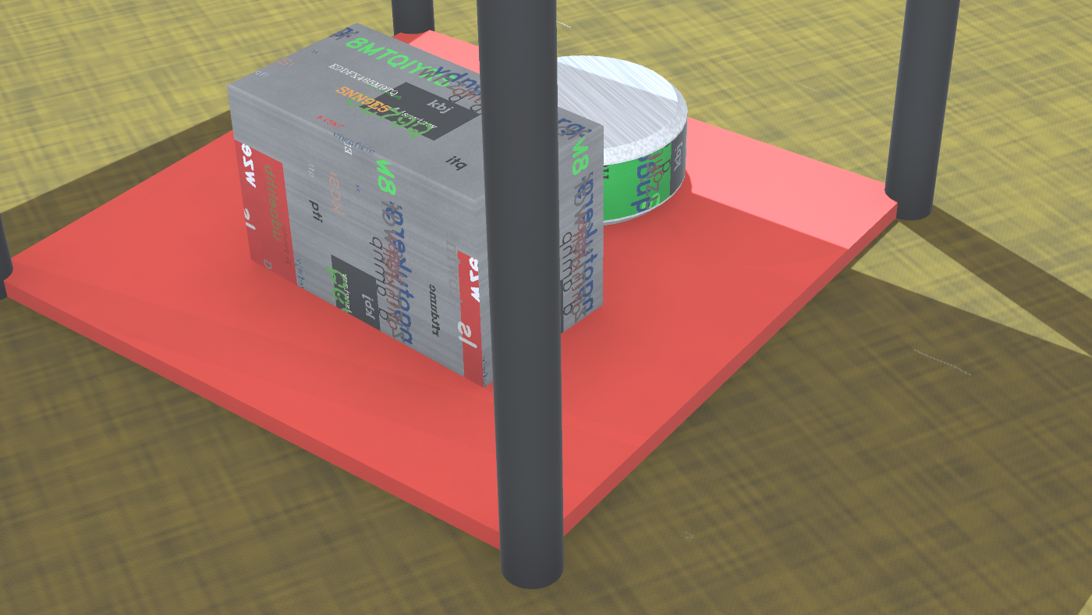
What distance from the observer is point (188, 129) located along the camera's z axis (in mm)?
763

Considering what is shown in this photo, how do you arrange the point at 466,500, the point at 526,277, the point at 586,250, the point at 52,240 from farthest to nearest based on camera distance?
the point at 52,240 > the point at 586,250 > the point at 466,500 > the point at 526,277

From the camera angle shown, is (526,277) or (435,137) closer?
(526,277)

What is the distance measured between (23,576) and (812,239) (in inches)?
12.44

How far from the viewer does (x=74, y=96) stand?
790 millimetres

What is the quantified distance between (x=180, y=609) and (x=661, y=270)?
22.8 centimetres

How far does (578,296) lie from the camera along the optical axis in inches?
24.51

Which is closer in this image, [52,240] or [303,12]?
[52,240]

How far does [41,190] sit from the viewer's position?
724 mm

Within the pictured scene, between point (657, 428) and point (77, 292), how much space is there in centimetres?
22.9

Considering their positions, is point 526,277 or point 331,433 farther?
point 331,433

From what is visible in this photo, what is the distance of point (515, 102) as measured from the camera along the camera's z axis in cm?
43.3

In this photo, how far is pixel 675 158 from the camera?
2.238ft

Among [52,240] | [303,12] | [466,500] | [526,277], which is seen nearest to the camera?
[526,277]

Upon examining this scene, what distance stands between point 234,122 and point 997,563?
306 mm

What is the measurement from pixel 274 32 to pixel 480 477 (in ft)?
1.152

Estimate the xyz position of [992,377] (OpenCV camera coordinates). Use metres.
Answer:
(0.158, 0.025, 0.612)

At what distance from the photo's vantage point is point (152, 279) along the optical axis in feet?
2.156

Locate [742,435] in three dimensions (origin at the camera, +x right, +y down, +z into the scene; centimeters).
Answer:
(6.7, 4.4, 58.9)

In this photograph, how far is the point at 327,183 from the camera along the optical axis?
1.988ft

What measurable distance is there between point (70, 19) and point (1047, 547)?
1.785 feet

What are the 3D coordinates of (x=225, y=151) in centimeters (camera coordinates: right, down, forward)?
(-13.5, -6.6, 73.3)

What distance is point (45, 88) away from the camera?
79.6 cm
